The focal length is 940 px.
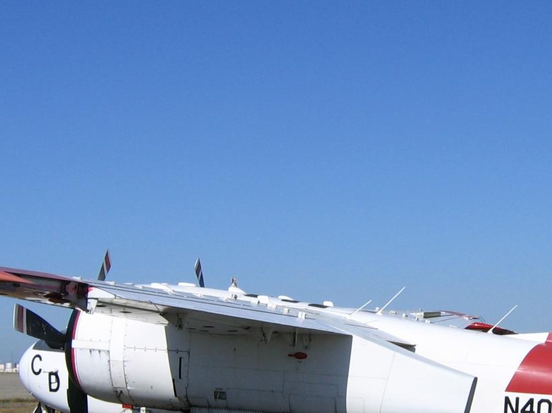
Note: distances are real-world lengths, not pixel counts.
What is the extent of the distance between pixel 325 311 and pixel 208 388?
299cm

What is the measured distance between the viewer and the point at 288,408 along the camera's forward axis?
44.0 ft

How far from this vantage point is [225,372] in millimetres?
13636

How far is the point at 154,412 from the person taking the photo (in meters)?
14.3

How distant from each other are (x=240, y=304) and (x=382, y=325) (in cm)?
292

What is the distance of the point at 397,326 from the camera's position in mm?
15049

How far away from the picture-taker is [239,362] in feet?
44.7

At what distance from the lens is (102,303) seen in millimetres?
12972

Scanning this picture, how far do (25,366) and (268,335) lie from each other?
5.24 meters

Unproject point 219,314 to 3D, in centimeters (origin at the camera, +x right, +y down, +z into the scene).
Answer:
(-71, 139, 1214)

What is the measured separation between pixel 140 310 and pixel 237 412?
6.92ft

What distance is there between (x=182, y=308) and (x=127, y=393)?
269cm

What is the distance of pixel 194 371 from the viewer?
1371cm

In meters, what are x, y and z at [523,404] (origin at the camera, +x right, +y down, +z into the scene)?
(3.57, 2.86, 13.19)

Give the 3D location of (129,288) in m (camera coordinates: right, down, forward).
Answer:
(-1.88, 1.08, 12.48)

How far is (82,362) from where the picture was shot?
14.0 metres

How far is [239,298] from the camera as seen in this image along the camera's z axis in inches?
613
